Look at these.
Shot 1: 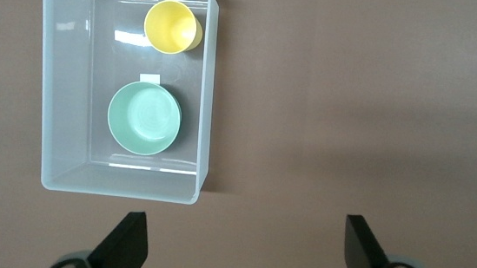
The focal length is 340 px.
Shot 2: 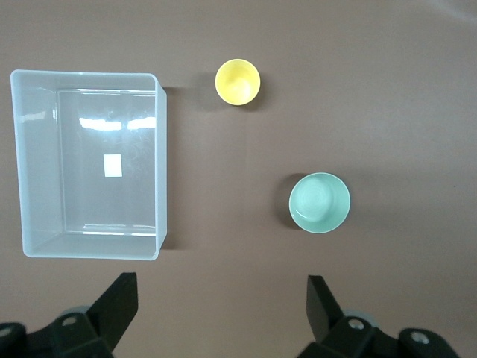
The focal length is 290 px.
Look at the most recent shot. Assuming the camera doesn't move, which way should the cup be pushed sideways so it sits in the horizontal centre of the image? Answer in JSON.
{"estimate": "left"}
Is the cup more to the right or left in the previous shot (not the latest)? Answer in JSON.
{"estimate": "left"}
